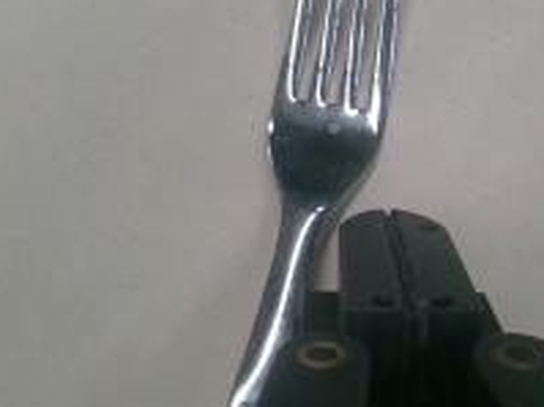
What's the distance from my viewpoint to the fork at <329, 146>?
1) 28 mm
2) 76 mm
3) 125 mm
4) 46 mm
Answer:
3)
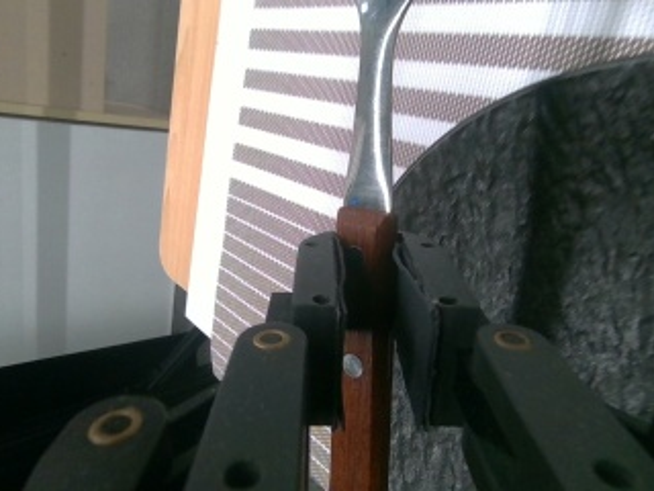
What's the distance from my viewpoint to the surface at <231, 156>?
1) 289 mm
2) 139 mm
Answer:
1)
